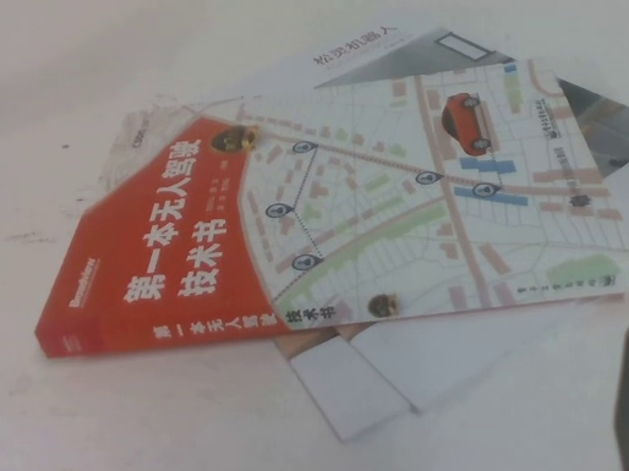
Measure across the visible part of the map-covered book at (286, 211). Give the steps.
Physical span: about 24.6 cm
Opposite edges: (73, 237), (599, 173)
Span in the image = sqrt((599 - 73)^2 + (237 - 173)^2) = 530 px
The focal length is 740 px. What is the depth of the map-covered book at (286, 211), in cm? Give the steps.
Distance = focal length * physical span / span in the image = 740 * 24.6 / 530 = 34.3 cm
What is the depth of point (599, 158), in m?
0.38
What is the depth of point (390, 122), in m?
0.40
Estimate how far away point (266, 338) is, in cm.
31.5
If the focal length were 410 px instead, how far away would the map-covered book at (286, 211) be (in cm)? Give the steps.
Distance = focal length * physical span / span in the image = 410 * 24.6 / 530 = 19.0 cm
